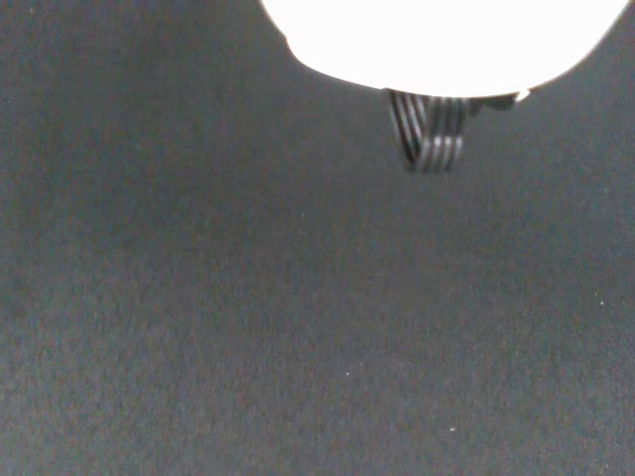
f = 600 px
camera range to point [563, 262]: 23.2 centimetres.
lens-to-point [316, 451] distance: 23.3 centimetres.
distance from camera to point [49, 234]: 23.7 centimetres.
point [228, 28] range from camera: 23.6 centimetres.
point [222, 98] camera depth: 23.6 centimetres.
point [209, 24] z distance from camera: 23.6 centimetres.
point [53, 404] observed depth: 23.6 centimetres.
